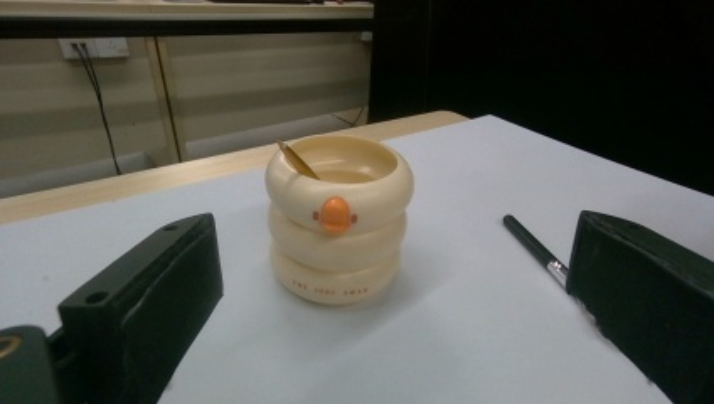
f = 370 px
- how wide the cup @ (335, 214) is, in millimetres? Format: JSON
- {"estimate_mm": 94}
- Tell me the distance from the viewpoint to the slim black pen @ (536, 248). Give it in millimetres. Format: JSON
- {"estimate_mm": 329}
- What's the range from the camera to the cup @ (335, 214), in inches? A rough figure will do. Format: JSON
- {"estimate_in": 8}
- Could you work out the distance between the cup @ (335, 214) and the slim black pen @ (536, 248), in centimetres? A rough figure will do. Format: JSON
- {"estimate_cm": 21}
